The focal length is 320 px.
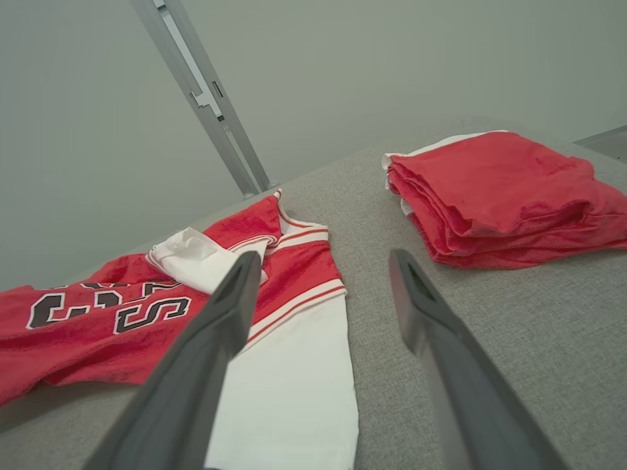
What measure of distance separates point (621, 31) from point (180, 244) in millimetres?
999

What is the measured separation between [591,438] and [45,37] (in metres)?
0.91

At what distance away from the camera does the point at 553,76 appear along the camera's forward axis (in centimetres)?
72.5

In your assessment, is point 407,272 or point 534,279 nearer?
point 407,272

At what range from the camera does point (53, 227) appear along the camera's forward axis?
0.77m

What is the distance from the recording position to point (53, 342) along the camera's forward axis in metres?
0.29

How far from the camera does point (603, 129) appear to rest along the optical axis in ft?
2.67

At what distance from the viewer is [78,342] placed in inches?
11.38

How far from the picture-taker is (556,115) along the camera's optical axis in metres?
0.78

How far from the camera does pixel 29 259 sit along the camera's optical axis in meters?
0.80

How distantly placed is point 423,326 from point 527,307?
0.18m

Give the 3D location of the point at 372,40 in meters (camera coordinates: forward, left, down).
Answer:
(0.665, -0.123, -0.405)

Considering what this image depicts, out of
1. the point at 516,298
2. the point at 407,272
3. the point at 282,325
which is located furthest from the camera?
the point at 282,325

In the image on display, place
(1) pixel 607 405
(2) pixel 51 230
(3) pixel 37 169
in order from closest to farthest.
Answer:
(1) pixel 607 405
(3) pixel 37 169
(2) pixel 51 230

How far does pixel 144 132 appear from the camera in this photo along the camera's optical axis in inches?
27.59

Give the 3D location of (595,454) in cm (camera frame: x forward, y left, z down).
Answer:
(15.6, -14.4, 11.2)

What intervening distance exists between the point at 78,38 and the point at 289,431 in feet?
2.50

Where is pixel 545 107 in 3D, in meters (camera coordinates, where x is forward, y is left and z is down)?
(0.771, -0.565, -0.312)

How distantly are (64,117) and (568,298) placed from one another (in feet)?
2.85

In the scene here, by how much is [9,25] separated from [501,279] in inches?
34.46

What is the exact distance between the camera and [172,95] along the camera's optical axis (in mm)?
672

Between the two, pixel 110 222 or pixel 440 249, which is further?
pixel 110 222

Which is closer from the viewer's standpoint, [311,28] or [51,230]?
[311,28]
